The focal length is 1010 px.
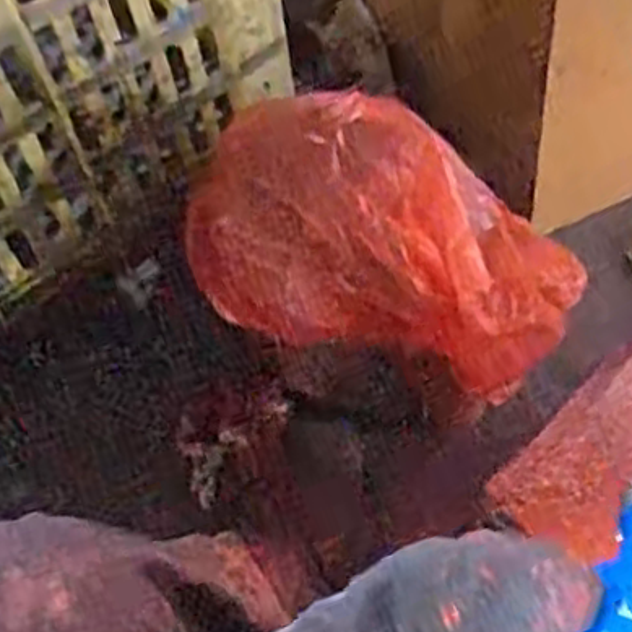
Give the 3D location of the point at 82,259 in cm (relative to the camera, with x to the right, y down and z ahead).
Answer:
(-17.9, -4.0, 82.3)

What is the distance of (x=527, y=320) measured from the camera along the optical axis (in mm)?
649

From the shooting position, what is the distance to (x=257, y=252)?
68.6cm

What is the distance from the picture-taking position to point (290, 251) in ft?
2.21

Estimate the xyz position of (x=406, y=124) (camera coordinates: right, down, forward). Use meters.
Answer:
(0.058, -0.115, 0.647)

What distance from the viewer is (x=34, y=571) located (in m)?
0.34

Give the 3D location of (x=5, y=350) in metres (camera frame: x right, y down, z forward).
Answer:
(-0.241, 0.030, 0.823)

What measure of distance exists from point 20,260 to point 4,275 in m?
0.02

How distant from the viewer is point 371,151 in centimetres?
64.8

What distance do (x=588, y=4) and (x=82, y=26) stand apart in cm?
38.6

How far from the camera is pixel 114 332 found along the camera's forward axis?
34.45 inches

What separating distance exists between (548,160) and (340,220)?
1.186 feet

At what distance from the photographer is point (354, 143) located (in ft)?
2.15

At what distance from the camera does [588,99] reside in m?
0.90

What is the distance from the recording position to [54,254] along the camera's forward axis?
80.6cm
